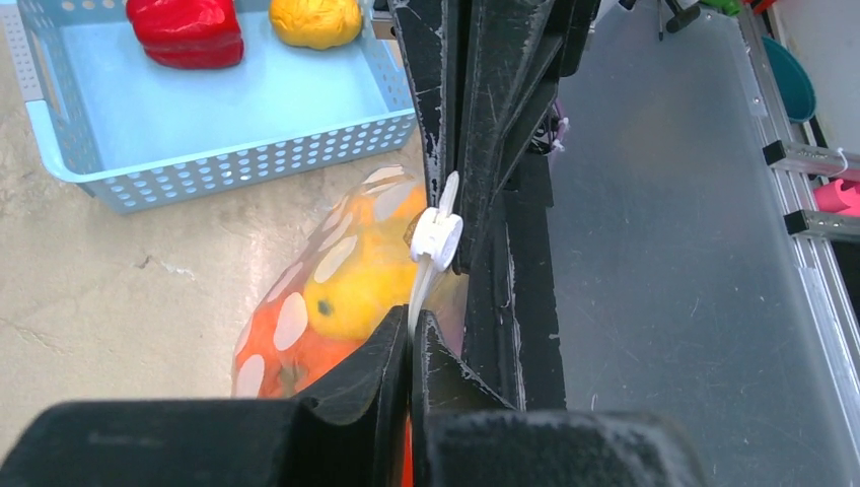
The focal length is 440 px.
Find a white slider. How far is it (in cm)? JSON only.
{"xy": [437, 233], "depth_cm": 11.9}
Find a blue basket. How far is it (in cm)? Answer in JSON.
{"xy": [159, 136], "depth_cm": 38.7}
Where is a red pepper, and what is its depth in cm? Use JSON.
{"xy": [187, 29], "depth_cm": 37.2}
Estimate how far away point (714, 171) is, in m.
0.61
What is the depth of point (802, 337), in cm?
55.7
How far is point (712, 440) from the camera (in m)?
0.46
